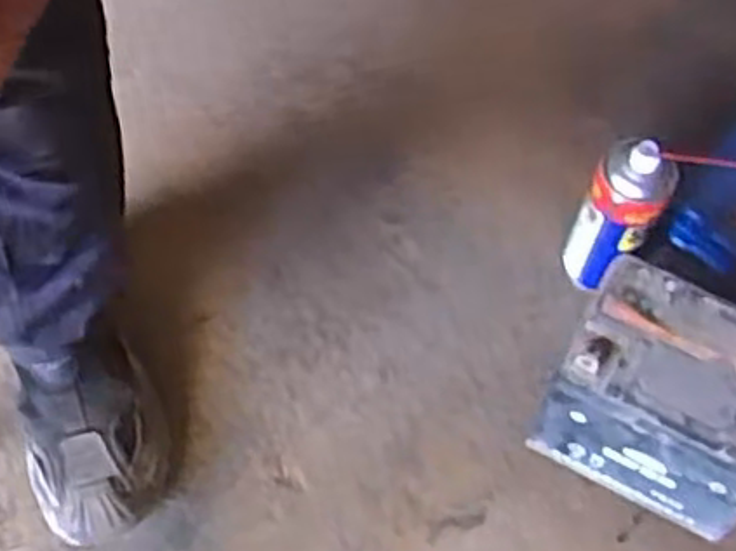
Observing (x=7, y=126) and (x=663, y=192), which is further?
(x=663, y=192)

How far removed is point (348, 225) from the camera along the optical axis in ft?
3.475

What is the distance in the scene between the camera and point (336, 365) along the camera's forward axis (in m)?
0.975

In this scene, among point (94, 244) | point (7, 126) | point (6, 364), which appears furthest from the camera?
point (6, 364)

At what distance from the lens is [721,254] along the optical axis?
1.003m

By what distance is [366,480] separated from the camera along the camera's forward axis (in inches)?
37.18

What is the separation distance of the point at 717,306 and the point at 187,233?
50.4cm

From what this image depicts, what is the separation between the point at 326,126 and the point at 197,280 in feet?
0.722

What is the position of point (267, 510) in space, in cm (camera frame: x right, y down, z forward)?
(-8.5, 19.7, 90.4)

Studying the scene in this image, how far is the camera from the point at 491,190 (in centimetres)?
109.8

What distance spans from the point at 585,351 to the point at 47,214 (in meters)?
0.401

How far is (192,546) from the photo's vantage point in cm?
88.6

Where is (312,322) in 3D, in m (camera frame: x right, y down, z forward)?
(-0.050, 0.043, 0.986)

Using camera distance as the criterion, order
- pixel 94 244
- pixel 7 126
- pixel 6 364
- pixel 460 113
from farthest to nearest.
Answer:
1. pixel 460 113
2. pixel 6 364
3. pixel 94 244
4. pixel 7 126

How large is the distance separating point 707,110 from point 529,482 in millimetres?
454

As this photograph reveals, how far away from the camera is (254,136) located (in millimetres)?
1135

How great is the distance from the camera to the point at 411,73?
1205 millimetres

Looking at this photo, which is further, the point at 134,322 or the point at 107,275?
the point at 134,322

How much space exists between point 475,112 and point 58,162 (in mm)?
593

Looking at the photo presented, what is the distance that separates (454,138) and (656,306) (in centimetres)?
37.7

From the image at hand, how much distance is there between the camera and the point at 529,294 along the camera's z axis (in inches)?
41.41

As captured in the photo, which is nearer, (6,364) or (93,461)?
(93,461)

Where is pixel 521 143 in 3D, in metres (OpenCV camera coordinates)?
(0.158, -0.136, 1.136)
